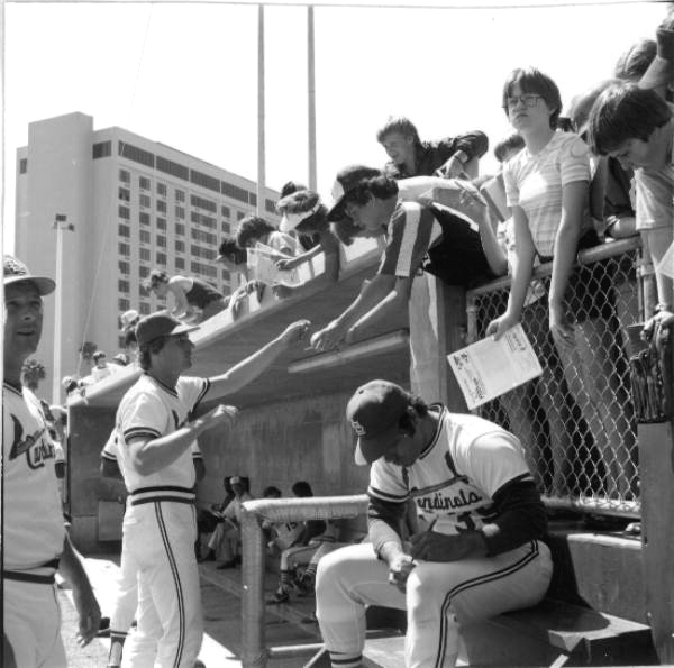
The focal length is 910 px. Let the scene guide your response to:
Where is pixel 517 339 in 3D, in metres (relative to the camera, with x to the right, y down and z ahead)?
(0.70, 0.02, 3.52)

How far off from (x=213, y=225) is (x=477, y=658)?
3.51 metres

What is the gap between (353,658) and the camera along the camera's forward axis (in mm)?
3248

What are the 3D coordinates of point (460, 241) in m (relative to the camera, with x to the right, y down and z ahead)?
(0.52, -0.39, 3.86)

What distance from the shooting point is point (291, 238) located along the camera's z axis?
6113 millimetres

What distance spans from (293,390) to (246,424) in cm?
276

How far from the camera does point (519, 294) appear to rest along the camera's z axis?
3.45 m

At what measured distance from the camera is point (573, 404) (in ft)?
11.8

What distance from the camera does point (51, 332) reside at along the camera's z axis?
5777mm

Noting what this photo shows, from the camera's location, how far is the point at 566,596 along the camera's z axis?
3.33 metres

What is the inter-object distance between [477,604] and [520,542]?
0.25 meters

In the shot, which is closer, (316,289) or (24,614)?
(24,614)

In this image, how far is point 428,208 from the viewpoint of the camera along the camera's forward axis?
3762 mm

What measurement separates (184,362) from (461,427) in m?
1.63

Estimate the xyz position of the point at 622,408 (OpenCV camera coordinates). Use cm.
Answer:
(102, 26, 324)

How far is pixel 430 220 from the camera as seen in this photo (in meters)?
3.70

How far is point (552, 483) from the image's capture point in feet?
12.2

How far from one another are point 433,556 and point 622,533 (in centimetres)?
78

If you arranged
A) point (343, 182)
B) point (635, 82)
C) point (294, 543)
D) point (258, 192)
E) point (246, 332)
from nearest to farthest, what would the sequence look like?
point (635, 82), point (343, 182), point (258, 192), point (246, 332), point (294, 543)

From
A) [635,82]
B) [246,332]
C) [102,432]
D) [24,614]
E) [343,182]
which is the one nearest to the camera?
[24,614]

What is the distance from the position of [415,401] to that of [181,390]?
159 centimetres

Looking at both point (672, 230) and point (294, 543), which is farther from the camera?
point (294, 543)

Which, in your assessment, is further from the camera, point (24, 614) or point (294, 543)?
point (294, 543)
